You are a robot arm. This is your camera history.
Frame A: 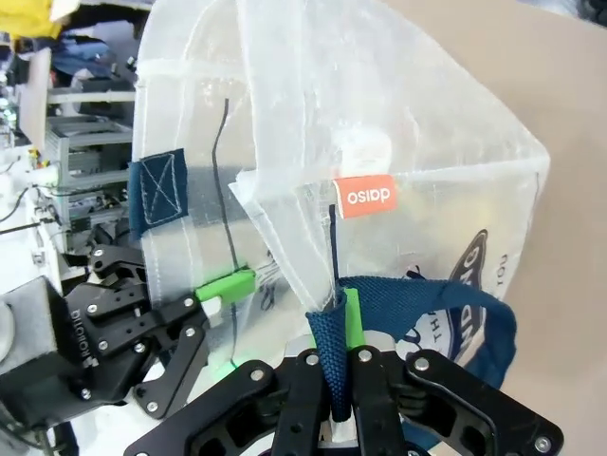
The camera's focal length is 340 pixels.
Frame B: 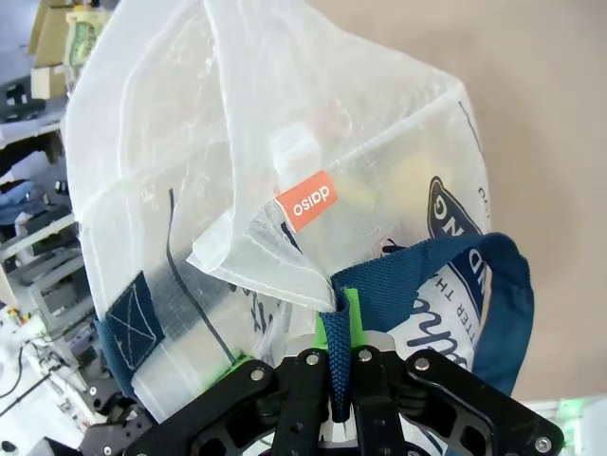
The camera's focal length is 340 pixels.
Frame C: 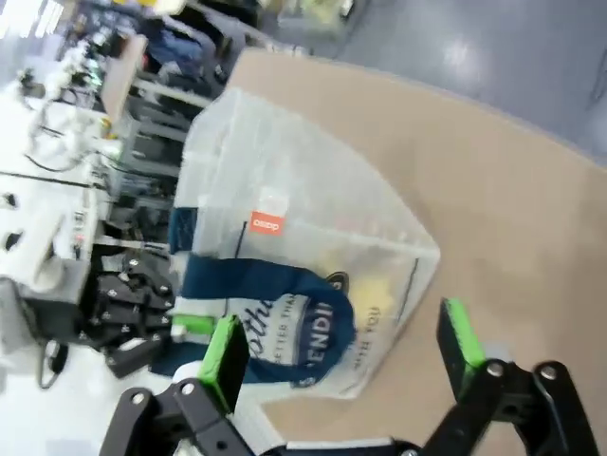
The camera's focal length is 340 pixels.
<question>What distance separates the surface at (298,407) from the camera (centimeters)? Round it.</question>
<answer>48 cm</answer>
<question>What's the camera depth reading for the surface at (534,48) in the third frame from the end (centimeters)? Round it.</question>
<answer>27 cm</answer>
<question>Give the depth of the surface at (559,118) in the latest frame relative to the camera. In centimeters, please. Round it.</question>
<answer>103 cm</answer>
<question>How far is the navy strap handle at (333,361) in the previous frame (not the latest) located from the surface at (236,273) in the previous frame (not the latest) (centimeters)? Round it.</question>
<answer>4 cm</answer>
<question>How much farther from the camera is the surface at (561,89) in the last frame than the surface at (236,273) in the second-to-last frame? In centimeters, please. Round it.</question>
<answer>91 cm</answer>
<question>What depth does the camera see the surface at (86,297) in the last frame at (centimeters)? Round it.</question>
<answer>26 cm</answer>
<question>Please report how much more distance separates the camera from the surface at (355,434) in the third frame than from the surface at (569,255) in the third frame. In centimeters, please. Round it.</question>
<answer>12 cm</answer>
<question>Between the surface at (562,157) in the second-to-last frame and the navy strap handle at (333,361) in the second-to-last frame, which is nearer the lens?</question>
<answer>The navy strap handle at (333,361) in the second-to-last frame</answer>
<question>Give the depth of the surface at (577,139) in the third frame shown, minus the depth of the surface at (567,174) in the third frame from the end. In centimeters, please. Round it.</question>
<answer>69 cm</answer>
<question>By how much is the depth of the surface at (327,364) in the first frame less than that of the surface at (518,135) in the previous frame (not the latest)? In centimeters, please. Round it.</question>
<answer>18 cm</answer>
